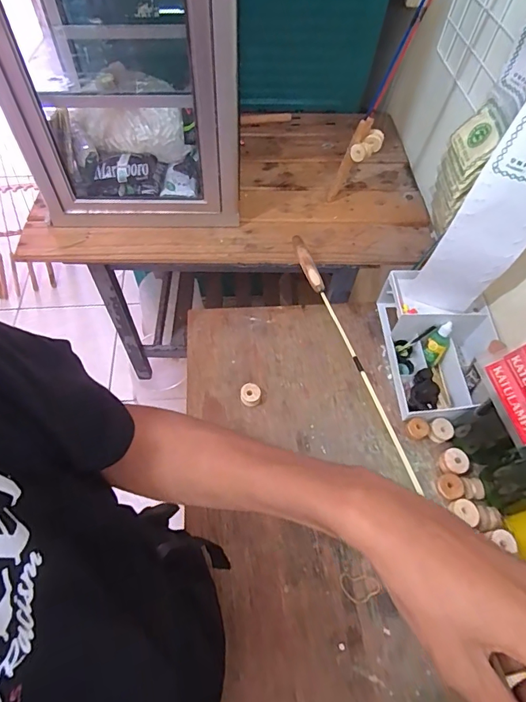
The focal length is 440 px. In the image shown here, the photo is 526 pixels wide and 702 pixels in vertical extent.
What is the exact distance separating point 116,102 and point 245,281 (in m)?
0.73

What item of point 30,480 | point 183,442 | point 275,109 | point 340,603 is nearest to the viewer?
point 30,480

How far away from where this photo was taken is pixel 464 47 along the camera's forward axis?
68.8 centimetres

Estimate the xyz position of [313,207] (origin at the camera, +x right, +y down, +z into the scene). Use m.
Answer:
(0.097, -0.297, 0.839)

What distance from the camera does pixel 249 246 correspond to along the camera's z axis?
788mm

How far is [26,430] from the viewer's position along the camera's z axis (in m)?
0.27

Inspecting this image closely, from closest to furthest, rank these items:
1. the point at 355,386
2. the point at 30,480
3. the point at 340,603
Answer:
the point at 30,480 → the point at 340,603 → the point at 355,386

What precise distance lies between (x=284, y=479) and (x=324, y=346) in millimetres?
509

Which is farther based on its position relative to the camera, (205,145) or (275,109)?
(275,109)

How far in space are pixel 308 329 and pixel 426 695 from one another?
1.628 ft

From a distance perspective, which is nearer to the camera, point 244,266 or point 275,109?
point 244,266

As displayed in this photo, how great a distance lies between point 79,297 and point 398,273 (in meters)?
1.32

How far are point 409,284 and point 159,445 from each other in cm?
55.8

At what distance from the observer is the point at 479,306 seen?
2.466 ft

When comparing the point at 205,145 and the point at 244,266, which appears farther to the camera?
the point at 244,266

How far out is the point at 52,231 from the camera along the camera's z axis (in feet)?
2.54

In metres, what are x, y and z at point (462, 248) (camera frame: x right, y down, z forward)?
(0.269, -0.150, 0.599)

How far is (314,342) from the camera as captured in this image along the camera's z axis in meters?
0.79

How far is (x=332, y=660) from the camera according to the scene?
610 millimetres

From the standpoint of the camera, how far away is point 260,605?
0.63 m

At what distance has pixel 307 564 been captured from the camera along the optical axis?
0.66 metres

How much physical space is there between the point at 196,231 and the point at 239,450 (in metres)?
0.57

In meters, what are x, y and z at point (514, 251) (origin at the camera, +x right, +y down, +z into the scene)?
(0.323, -0.139, 0.574)
